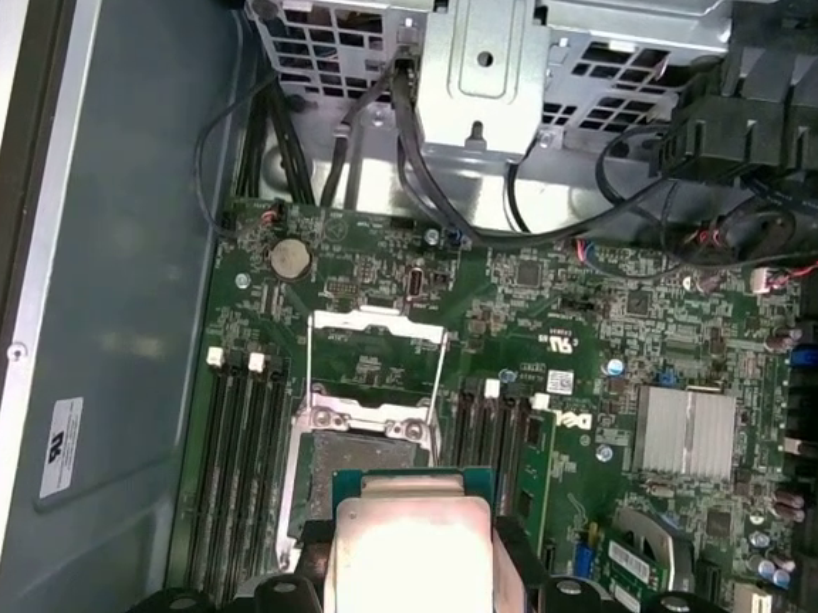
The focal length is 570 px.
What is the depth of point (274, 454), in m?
0.284
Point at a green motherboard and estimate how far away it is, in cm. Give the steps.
Pixel: (550, 372)
Opposite edges: (194, 393), (781, 468)
Size in pixels = sqrt((781 - 194)^2 + (468 - 393)^2) = 592 px
Real size ≈ 30.1 cm
Distance from the camera = focal length * real size / size in pixels = 570 * 30.1 / 592 = 29.0 cm
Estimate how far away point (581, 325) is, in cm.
29.0
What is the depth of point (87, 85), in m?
0.147
